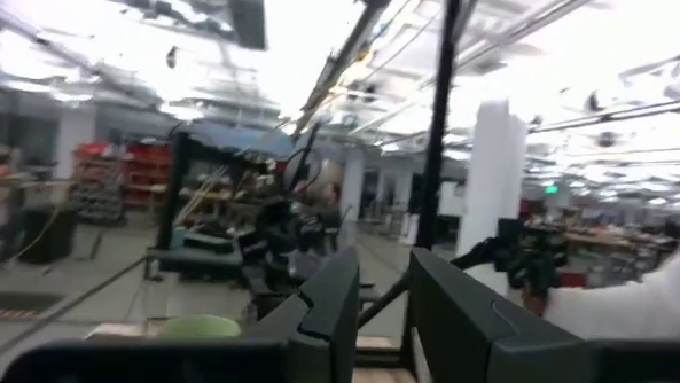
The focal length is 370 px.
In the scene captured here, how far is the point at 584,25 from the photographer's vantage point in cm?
357.7

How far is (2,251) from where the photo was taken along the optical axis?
3.532m

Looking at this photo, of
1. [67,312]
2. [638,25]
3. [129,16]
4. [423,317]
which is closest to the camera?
[423,317]

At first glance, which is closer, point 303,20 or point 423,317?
point 423,317

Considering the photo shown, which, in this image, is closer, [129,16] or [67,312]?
[67,312]

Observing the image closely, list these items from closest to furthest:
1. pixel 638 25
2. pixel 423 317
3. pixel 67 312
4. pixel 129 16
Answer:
1. pixel 423 317
2. pixel 67 312
3. pixel 638 25
4. pixel 129 16

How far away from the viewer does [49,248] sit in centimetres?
375.1

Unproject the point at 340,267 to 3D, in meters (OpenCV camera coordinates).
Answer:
(0.000, 0.018, 0.087)

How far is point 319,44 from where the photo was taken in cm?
434.0

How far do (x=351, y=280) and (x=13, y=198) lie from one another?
17.186 feet

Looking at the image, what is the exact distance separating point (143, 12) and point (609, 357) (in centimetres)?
521.5

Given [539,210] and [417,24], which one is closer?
[417,24]

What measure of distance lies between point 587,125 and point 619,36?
1688 mm

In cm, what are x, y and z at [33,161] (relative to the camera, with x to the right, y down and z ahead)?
(-387.2, -38.3, 478.0)

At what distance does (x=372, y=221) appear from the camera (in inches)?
203.98

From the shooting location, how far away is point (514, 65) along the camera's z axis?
14.727 feet

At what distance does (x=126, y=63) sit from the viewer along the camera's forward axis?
507.7 centimetres

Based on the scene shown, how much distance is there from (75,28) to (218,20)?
6.459 ft

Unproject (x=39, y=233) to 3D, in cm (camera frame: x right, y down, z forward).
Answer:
(-304.3, 42.5, 381.4)

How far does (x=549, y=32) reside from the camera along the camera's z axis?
3.787 meters

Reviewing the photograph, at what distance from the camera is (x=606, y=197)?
203.39 inches

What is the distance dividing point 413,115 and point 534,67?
162.0 centimetres

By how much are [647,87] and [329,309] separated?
5.676 meters
